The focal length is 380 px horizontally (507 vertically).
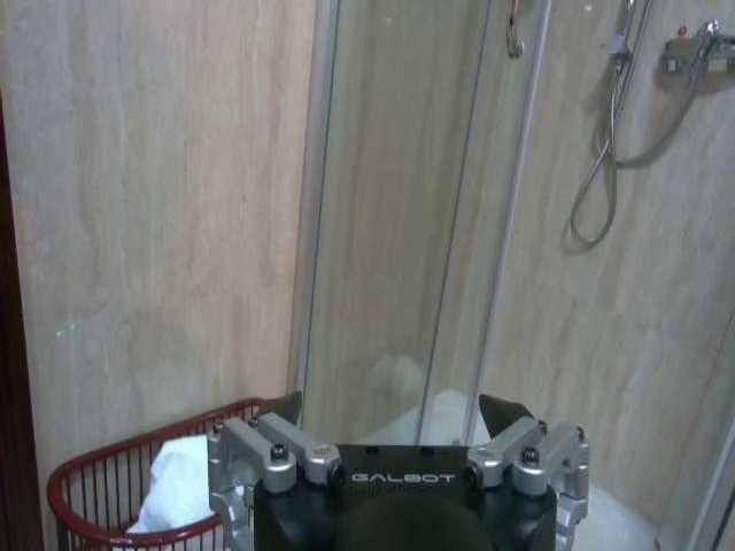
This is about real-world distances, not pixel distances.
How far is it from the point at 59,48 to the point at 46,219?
0.652 feet

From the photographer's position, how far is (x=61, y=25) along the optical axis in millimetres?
564

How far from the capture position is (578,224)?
1267mm

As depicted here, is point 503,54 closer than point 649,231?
Yes

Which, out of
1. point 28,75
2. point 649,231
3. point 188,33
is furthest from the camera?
point 649,231

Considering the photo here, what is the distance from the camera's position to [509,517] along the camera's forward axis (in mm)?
128

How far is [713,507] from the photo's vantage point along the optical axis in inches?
30.47

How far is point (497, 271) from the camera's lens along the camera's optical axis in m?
0.644

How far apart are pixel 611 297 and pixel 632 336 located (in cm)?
10.7

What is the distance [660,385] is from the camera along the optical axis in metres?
1.135

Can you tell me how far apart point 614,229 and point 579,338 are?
0.958 feet

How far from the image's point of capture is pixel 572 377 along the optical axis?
4.265 ft

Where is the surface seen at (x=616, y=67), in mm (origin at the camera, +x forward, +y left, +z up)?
(1169, -758, 496)

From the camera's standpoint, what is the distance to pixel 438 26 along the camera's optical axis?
2.158 ft

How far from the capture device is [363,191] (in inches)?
31.73

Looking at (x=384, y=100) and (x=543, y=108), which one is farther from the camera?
(x=543, y=108)

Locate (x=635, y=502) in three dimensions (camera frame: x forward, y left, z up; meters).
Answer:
(1.190, -0.834, -0.533)

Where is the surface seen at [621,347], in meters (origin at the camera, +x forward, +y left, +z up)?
(1.200, -0.797, -0.164)

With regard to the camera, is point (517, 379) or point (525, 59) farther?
point (517, 379)

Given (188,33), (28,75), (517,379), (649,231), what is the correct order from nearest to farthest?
(28,75), (188,33), (649,231), (517,379)

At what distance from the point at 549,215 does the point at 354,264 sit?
2.738 ft

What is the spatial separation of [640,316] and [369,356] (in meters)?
0.907

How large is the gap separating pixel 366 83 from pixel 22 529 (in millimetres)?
888
